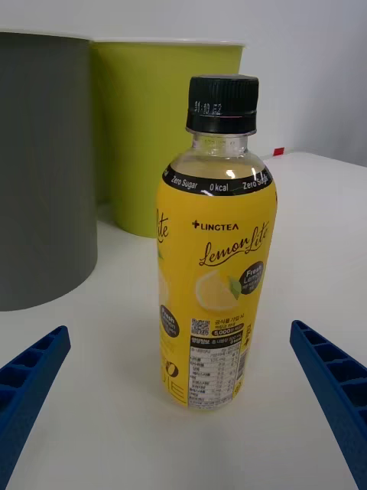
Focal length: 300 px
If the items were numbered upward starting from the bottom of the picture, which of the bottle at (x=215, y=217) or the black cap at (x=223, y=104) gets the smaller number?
the bottle
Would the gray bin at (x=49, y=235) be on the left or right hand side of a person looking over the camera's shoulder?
left
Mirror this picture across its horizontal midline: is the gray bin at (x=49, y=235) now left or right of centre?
left
